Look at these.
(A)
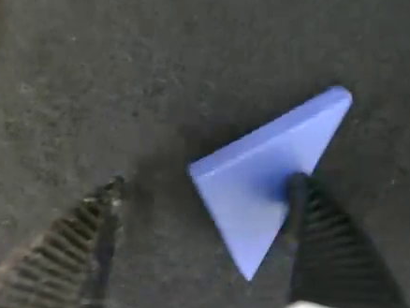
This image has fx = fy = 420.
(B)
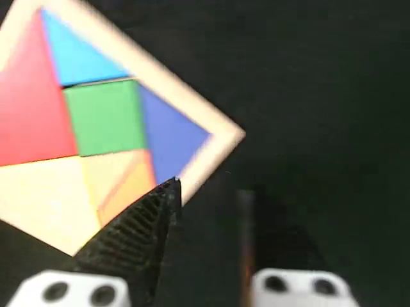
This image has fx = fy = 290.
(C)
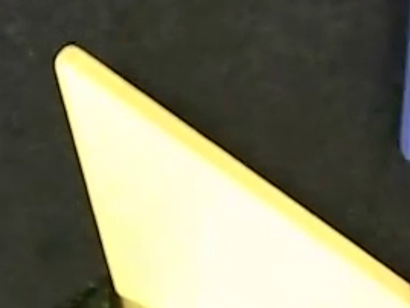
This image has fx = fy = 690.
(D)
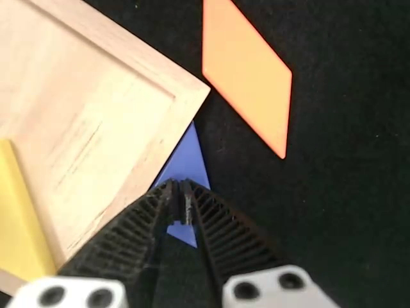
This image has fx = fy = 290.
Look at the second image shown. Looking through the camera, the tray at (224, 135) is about 16.7 cm away.
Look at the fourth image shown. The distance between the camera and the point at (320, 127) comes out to 12.9 cm.
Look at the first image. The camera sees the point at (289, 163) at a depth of 12.2 cm.
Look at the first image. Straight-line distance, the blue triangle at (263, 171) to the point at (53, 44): 6.6 cm.
